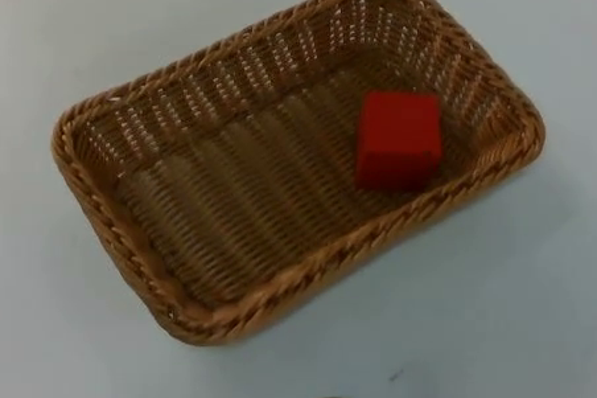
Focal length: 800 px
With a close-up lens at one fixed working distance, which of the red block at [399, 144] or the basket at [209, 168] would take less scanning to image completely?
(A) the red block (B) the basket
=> A
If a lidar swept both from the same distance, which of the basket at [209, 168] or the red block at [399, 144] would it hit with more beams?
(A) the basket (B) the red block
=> A
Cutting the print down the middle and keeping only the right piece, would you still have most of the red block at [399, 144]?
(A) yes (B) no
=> A
